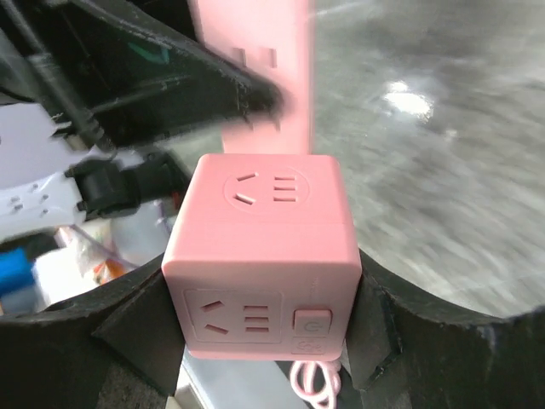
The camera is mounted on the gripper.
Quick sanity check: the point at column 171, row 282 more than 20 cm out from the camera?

no

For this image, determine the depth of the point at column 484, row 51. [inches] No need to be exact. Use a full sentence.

From the viewpoint of this photo, the point at column 484, row 51 is 8 in away.

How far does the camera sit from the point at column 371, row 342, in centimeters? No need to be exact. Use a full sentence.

The depth of the point at column 371, row 342 is 9 cm.

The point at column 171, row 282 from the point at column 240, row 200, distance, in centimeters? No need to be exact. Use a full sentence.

The vector from the point at column 171, row 282 to the point at column 240, row 200 has a length of 3 cm.

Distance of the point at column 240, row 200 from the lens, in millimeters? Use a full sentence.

In camera coordinates, the point at column 240, row 200 has a depth of 116 mm.

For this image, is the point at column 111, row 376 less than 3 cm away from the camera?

no

